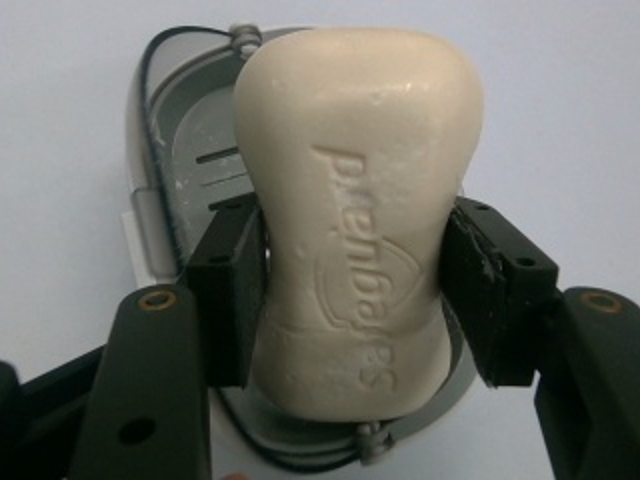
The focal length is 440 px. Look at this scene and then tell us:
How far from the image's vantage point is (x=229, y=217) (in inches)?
3.69

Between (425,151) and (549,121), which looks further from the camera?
(549,121)

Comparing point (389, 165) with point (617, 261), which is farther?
point (617, 261)

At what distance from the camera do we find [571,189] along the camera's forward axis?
0.19m

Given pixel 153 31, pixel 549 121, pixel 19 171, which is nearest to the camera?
pixel 19 171

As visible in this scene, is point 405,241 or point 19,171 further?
point 19,171

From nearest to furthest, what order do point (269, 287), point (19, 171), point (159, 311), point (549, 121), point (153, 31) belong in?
point (159, 311), point (269, 287), point (19, 171), point (153, 31), point (549, 121)

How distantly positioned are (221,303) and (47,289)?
0.10m

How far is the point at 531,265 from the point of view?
0.08m

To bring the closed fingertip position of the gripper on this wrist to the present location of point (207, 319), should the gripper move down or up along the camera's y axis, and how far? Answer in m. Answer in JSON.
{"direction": "down", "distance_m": 0.019}

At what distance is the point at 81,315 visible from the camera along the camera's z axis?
0.479 feet

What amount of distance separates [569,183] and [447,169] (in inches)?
5.16

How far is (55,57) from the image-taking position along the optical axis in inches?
6.53

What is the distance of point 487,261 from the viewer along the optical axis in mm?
82

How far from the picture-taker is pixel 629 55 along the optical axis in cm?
21.3

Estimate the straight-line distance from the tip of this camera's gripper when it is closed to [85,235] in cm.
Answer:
9.9

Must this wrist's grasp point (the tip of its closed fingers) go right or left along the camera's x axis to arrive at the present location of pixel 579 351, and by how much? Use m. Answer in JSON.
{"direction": "right", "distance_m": 0.032}

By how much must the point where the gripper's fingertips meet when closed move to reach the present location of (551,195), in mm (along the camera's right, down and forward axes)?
(94, -15, 79)

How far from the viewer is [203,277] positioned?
7.6cm

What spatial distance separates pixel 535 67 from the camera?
0.20m

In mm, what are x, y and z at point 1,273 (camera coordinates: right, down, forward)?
(-107, 11, 145)

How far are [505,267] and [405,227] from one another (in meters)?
0.02

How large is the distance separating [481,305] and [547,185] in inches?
5.11

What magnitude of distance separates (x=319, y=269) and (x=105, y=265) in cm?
9.6

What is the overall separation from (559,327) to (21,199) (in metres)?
0.17

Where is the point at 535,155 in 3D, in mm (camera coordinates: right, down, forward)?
(95, -38, 190)

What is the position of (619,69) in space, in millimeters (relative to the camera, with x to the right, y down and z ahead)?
(147, -84, 210)
